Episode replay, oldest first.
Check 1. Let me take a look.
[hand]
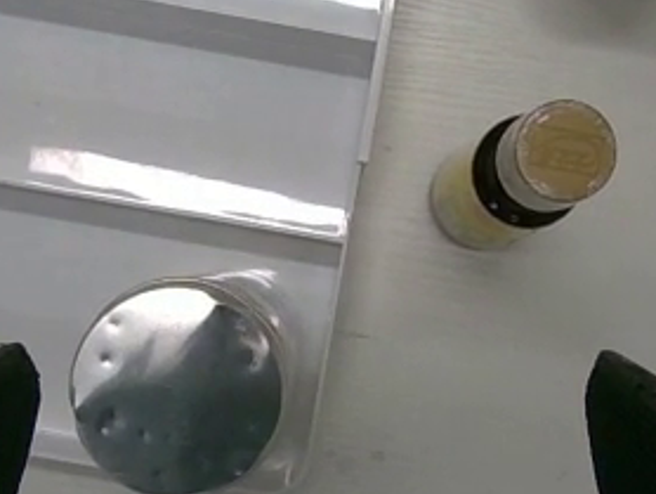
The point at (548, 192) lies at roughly 25 cm from the camera.
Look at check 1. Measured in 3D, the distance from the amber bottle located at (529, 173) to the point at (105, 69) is 22 cm.
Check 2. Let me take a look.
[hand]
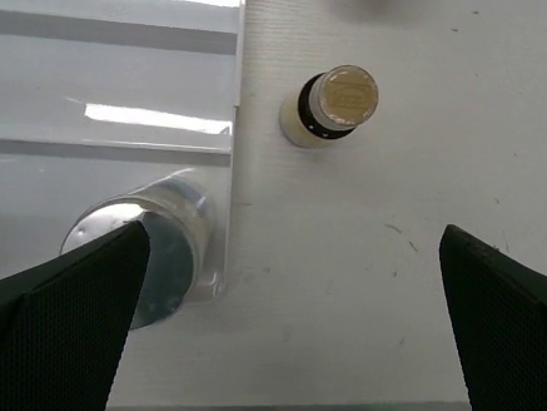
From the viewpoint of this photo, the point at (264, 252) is 37 cm away.
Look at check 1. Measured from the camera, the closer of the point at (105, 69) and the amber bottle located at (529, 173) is the amber bottle located at (529, 173).
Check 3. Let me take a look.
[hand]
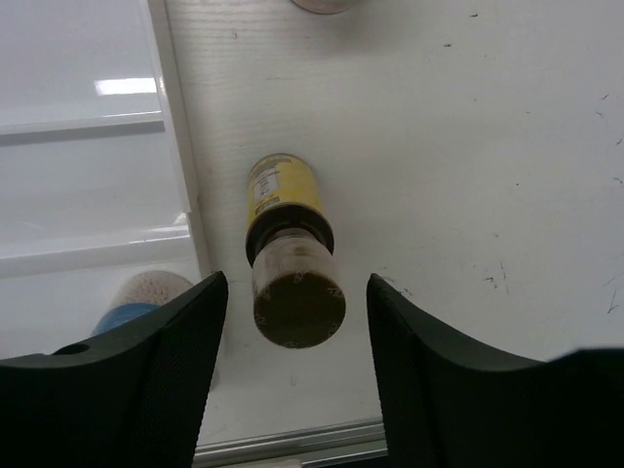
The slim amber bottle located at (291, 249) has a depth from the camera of 12 cm.
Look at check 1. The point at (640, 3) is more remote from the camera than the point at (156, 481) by 16 cm.
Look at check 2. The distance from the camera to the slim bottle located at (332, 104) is 22 cm.
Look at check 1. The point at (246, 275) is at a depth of 39 cm.
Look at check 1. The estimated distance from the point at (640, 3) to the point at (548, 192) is 19 cm.
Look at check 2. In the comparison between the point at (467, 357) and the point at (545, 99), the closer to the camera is the point at (467, 357).
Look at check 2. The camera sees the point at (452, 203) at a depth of 38 cm.
